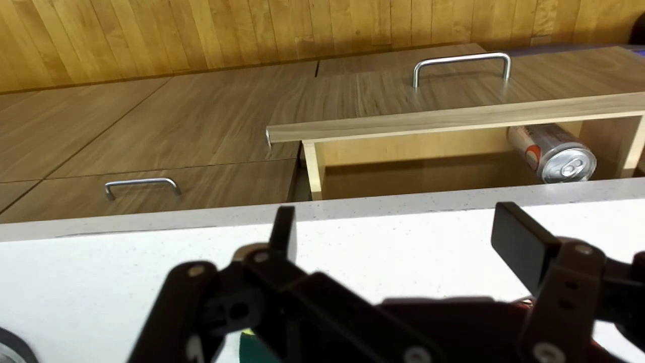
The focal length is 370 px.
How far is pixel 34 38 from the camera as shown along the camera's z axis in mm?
1174

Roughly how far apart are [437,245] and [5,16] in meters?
1.46

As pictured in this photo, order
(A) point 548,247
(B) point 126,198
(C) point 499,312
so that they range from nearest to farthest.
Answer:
(C) point 499,312, (A) point 548,247, (B) point 126,198

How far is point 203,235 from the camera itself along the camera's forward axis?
1.330ft

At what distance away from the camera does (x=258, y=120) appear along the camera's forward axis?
73.7cm

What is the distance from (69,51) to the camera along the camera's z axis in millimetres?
1192

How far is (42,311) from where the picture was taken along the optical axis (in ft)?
1.60

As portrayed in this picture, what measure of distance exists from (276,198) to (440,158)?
233mm

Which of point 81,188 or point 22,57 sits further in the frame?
point 22,57

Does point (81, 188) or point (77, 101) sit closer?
point (81, 188)

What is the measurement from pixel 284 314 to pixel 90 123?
91.3cm

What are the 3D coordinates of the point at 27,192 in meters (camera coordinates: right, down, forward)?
(-0.471, 0.018, 0.585)

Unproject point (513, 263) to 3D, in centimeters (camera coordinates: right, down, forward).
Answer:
(7.4, 3.2, 14.5)

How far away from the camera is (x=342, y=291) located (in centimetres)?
9.3

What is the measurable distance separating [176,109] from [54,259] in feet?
1.61

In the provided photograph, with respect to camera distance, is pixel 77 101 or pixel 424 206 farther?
pixel 77 101

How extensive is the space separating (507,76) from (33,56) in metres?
1.43

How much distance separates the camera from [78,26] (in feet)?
3.77

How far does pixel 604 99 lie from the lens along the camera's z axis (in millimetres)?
370

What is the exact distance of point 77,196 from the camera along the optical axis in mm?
556

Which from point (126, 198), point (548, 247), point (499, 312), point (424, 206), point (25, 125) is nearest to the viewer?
point (499, 312)

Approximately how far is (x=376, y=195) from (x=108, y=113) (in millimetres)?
721

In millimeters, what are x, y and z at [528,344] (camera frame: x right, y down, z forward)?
(40, 32, 73)
